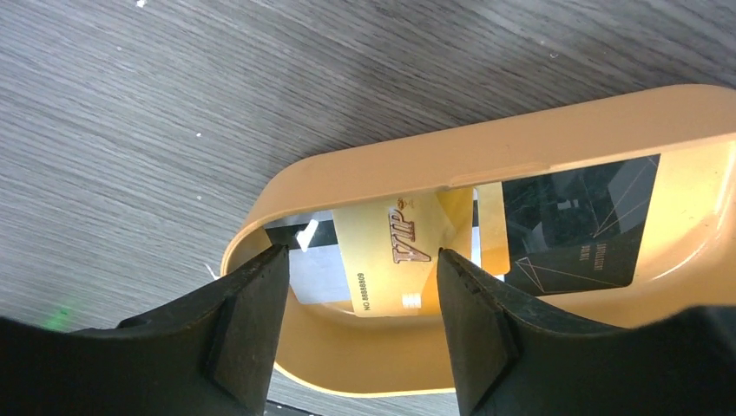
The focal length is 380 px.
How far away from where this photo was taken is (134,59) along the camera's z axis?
129mm

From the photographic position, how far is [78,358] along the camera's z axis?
4.6 cm

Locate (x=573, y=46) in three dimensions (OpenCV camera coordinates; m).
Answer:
(0.065, -0.052, 0.117)

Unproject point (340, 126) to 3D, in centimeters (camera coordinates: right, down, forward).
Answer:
(-1.0, -3.1, 13.8)

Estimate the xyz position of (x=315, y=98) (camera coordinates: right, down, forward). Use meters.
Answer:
(-0.018, -0.040, 0.133)

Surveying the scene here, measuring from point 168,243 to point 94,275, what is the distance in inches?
2.19

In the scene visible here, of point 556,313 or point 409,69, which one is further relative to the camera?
point 409,69

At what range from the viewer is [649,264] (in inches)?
6.09

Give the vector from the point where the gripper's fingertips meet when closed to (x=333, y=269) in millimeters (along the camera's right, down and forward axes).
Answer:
(-12, 7, 13)

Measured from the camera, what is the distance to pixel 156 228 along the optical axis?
0.173m

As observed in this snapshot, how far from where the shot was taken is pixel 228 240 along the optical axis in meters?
0.174

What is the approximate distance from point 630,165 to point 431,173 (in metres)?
0.077

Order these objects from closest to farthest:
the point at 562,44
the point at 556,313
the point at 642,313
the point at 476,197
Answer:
the point at 556,313 < the point at 562,44 < the point at 476,197 < the point at 642,313

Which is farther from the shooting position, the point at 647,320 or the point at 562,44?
the point at 647,320

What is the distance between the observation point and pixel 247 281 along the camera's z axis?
10.5 centimetres

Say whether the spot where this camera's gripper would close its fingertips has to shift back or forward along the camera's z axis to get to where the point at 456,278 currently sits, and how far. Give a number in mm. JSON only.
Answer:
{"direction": "back", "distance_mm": 33}

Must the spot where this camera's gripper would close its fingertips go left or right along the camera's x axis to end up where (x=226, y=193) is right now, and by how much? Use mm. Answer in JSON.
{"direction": "left", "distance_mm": 57}

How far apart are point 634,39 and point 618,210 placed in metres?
0.059

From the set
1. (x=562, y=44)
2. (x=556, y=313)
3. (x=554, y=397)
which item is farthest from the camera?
(x=562, y=44)

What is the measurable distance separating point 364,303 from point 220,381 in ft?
0.320

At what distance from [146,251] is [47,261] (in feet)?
0.191

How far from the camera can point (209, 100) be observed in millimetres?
136

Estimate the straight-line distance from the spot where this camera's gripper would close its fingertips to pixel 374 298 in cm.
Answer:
3.3

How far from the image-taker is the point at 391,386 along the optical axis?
0.536ft

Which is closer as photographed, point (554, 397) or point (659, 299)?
point (554, 397)

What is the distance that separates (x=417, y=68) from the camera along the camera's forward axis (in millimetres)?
124

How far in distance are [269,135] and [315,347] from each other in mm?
97
